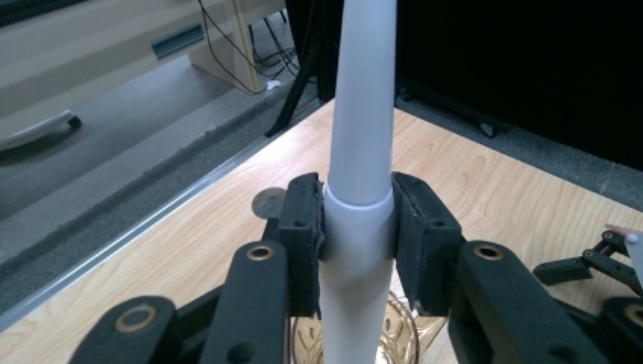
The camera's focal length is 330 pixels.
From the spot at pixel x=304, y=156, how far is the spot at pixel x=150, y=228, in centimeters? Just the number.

20.9

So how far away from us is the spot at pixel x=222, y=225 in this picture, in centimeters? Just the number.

38.4

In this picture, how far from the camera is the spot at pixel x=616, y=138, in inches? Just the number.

39.5

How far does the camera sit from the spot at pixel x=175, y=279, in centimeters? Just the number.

34.2

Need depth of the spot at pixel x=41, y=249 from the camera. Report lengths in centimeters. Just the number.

112.0

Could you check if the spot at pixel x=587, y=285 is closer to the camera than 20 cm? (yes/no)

no

